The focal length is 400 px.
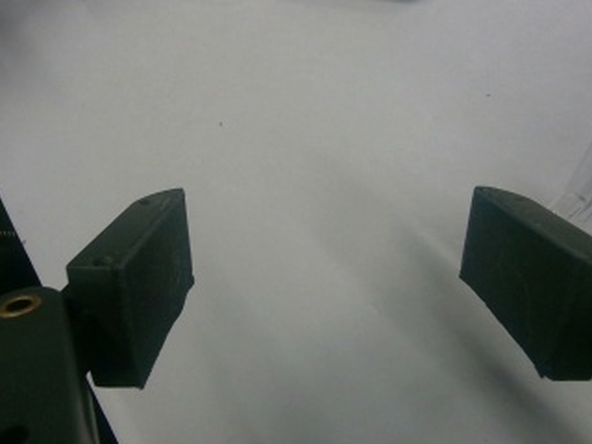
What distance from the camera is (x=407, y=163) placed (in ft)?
0.481

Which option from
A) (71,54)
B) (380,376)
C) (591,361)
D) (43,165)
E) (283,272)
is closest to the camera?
(591,361)

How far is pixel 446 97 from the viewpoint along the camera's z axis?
150mm

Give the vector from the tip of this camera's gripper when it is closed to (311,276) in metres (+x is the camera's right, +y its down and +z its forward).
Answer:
(-0.004, 0.013, 0.032)

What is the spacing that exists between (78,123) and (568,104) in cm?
23.1

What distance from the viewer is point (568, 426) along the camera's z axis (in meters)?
0.105

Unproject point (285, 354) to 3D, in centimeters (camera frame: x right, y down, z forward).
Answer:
(-0.4, 4.5, 13.8)

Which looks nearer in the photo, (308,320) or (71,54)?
(308,320)

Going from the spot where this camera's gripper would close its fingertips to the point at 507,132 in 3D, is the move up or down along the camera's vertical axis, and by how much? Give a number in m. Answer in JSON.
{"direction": "up", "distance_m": 0.037}

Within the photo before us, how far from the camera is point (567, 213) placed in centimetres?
12.1

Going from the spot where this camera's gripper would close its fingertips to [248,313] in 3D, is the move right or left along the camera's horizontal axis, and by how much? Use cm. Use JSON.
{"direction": "left", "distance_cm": 2.7}

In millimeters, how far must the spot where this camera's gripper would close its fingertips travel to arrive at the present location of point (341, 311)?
34

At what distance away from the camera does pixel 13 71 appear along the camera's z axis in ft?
0.871

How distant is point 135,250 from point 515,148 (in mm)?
124

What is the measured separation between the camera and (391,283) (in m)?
0.134

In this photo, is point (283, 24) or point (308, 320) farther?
point (283, 24)

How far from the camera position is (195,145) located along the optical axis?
18.6 centimetres

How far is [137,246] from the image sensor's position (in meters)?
0.075

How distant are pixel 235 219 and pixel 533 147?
4.37 inches

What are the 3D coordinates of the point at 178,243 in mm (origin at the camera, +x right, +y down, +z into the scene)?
(-28, 5, 96)

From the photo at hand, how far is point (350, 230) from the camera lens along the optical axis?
0.145 m

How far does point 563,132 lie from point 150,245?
0.433 feet

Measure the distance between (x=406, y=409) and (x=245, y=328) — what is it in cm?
6.1

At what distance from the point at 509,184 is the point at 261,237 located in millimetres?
90

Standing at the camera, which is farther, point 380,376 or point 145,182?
point 145,182

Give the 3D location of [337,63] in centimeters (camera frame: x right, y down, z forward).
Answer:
(1.8, -6.9, 17.4)

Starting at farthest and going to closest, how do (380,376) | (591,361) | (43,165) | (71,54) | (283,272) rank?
(71,54), (43,165), (283,272), (380,376), (591,361)
